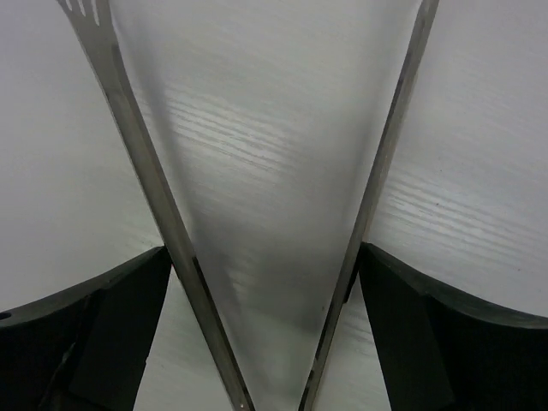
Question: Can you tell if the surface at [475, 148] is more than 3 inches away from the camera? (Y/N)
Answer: Y

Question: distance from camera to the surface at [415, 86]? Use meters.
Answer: 0.135 meters

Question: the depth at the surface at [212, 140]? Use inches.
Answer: 5.8 inches

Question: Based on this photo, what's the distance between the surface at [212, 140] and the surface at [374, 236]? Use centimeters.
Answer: 8.1 centimeters

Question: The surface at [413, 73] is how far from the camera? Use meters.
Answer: 0.134 meters

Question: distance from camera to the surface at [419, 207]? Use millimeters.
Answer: 142 millimeters

